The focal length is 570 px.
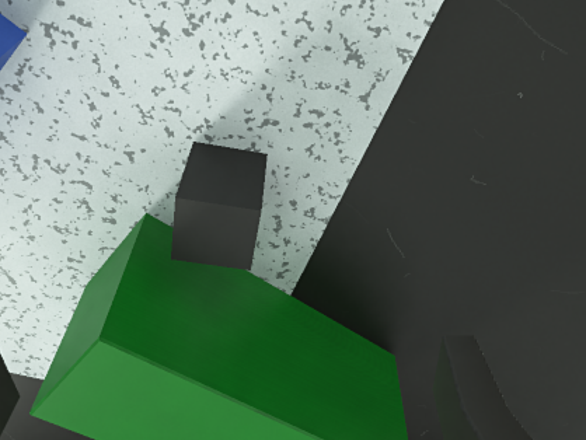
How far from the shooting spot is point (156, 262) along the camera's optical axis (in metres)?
0.23

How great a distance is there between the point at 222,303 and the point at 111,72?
0.333 ft

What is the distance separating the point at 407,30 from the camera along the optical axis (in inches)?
7.79

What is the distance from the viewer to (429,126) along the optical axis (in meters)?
0.22

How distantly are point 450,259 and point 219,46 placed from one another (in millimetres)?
142

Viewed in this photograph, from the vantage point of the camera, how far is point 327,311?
0.29 m

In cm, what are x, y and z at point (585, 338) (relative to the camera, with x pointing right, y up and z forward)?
(15.6, -6.3, 29.6)

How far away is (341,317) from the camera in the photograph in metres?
0.29

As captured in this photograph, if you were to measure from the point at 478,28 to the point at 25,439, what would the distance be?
343mm

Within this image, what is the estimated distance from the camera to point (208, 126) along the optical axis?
0.22m

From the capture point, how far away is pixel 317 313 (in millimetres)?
283

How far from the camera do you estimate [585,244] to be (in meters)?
0.26

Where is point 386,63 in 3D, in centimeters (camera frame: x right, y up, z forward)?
(3.4, 5.7, 20.6)
